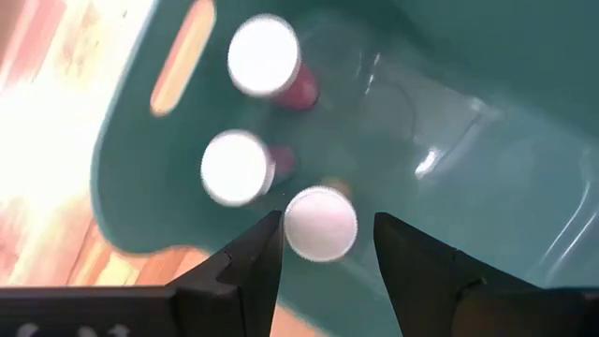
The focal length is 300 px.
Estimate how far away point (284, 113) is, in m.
0.169
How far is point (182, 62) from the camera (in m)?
0.185
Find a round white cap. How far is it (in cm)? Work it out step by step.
Location: (321, 220)
Edges: (320, 186), (320, 261)
Span in the image = 261 − 186 = 75 px
Real span ≈ 2.5 cm
Depth = focal length × real span ÷ span in the image = 300 × 2.5 ÷ 75 = 10.0 cm
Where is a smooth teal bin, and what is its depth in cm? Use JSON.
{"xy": [450, 124], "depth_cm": 15.4}
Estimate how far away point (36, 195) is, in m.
0.214
